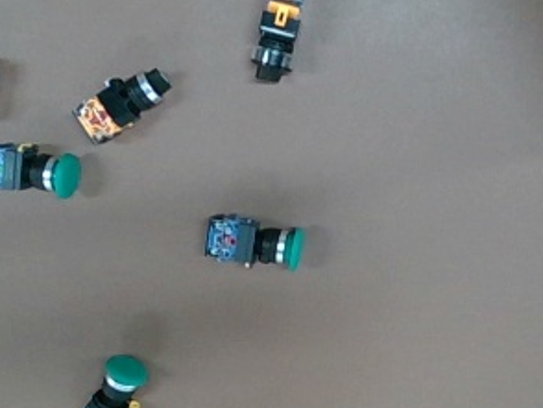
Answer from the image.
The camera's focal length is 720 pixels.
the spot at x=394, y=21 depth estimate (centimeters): 57.9
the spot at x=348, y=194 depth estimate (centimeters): 60.8
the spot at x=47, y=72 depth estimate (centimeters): 61.5
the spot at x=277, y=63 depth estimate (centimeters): 56.6
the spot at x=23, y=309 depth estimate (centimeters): 65.5
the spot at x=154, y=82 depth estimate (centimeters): 58.6
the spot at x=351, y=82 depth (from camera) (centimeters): 59.1
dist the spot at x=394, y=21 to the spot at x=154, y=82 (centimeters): 20.0
